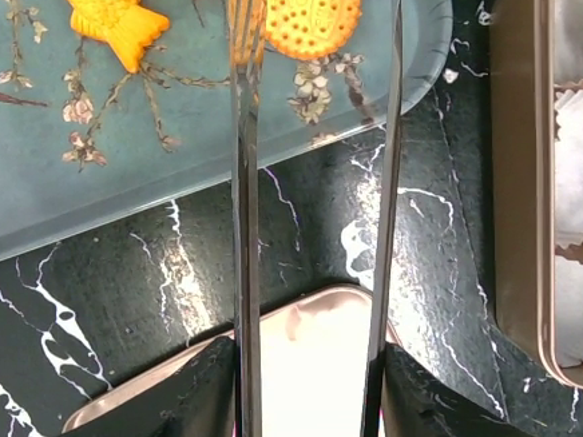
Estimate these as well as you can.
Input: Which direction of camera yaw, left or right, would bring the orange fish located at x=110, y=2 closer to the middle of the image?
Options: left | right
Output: left
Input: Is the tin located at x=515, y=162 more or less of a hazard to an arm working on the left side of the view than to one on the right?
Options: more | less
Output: less
